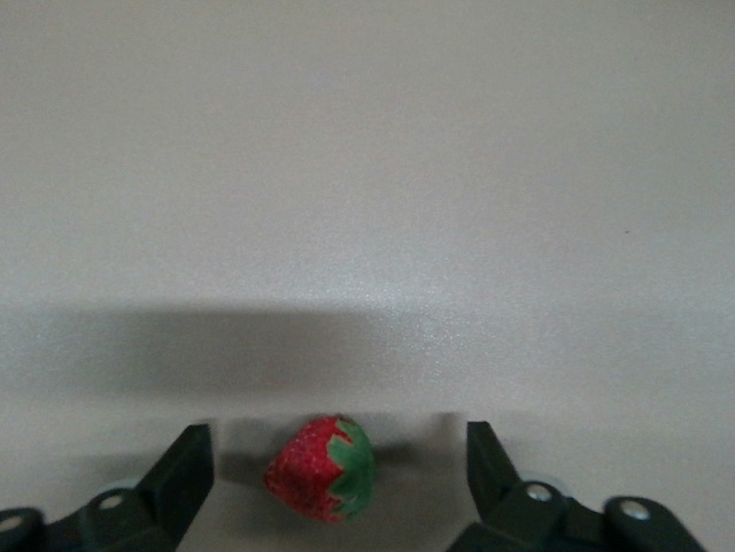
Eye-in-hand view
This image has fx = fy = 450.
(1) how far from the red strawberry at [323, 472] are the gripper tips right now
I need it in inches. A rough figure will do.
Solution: The gap is 1 inch.
